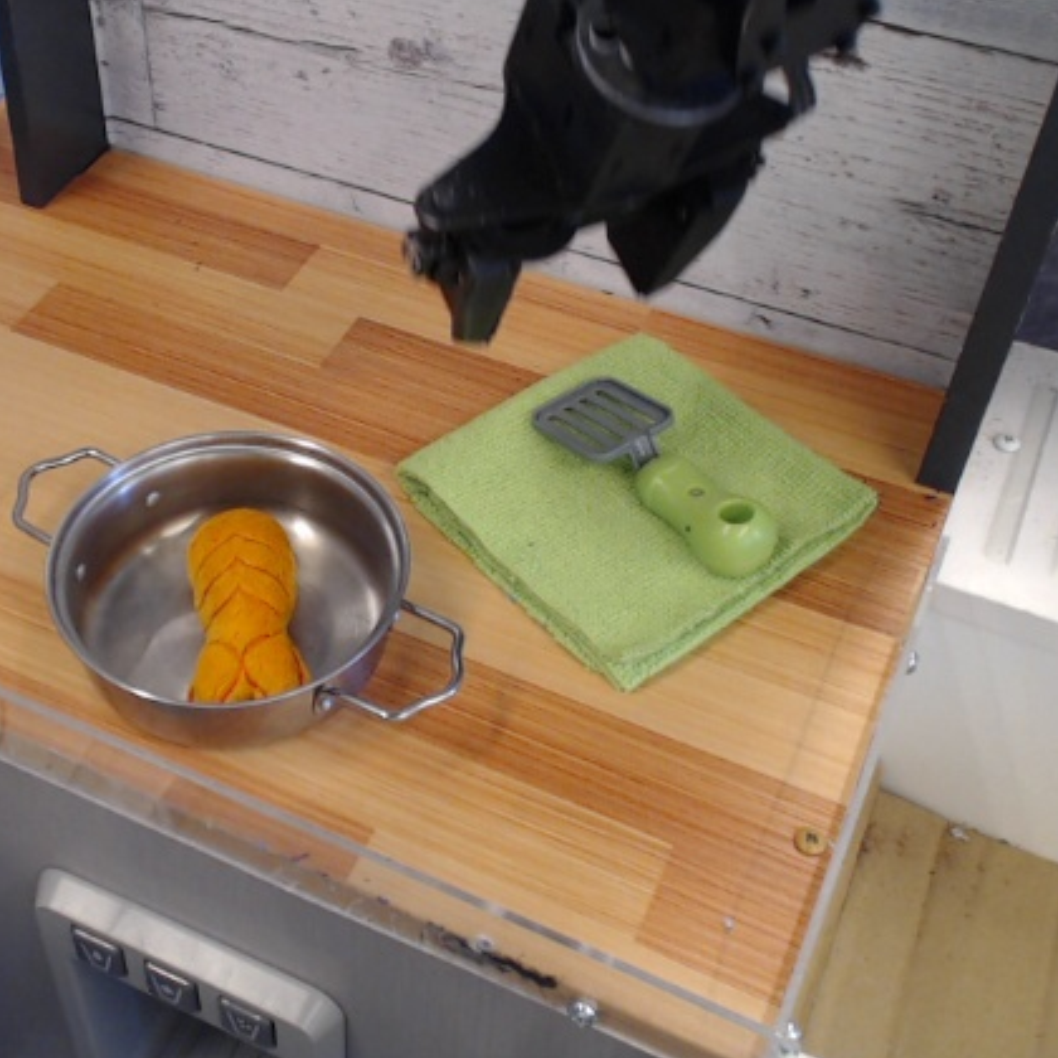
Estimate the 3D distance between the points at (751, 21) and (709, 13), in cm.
1.1
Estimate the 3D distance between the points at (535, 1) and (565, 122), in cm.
2.9
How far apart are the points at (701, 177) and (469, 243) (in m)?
0.07
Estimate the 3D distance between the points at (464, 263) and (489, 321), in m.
0.03
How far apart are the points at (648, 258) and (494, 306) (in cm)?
5.9
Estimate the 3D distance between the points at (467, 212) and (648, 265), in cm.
8.7
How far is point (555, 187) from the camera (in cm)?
37.4
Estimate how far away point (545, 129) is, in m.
0.38
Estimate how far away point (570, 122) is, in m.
0.36
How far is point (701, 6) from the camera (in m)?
0.30
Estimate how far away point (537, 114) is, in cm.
37.8
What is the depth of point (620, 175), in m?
0.36
